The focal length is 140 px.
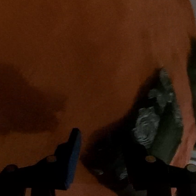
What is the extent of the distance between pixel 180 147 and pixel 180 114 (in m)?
0.239

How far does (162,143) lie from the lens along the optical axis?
25.7cm

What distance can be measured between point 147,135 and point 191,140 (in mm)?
595

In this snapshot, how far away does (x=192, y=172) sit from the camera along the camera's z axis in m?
0.066

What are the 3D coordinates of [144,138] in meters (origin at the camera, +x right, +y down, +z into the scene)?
(0.070, 0.062, 0.204)

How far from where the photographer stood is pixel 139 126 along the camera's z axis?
0.655ft

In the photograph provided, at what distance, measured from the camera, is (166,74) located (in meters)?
0.278

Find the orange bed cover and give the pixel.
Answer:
[55, 30]

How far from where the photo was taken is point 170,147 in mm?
301

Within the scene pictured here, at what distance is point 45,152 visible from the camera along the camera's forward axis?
130 millimetres

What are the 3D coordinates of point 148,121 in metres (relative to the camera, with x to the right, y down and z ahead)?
(0.081, 0.037, 0.215)

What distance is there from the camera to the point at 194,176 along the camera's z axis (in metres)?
0.062

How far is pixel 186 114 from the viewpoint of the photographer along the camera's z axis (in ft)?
1.585
